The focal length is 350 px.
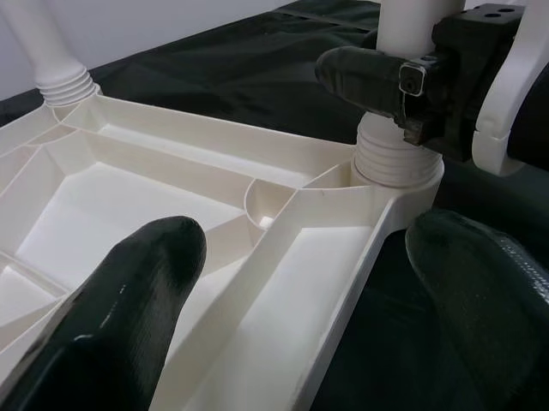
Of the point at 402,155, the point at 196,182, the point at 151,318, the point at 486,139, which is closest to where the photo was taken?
the point at 151,318

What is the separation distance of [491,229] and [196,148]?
0.877ft

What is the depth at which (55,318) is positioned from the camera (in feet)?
0.191

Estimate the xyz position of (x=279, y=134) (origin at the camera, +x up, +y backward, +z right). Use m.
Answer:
(0.051, -0.258, 0.001)

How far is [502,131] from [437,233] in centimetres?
6.7

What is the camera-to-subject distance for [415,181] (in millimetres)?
205

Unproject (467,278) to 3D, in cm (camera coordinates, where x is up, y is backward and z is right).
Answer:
(-1.6, -7.6, 4.1)

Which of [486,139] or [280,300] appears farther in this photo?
[280,300]

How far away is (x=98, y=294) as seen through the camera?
6.1 cm

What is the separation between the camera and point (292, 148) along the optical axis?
0.846 ft

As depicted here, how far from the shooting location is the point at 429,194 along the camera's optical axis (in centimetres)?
21.5

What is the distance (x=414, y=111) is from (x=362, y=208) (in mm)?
83

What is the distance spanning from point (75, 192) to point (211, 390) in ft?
0.711

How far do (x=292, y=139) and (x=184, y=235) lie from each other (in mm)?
178

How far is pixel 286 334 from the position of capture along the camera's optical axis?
181 millimetres

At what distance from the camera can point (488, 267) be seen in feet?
0.228

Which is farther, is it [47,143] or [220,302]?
[47,143]

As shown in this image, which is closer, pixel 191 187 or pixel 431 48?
pixel 431 48

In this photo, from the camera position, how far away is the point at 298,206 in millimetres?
217

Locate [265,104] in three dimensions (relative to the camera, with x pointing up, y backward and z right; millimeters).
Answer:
(114, -396, -14)

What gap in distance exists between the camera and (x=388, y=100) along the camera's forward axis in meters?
0.150

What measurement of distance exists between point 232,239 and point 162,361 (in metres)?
0.144

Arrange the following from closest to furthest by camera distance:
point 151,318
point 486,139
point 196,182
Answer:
point 151,318 < point 486,139 < point 196,182
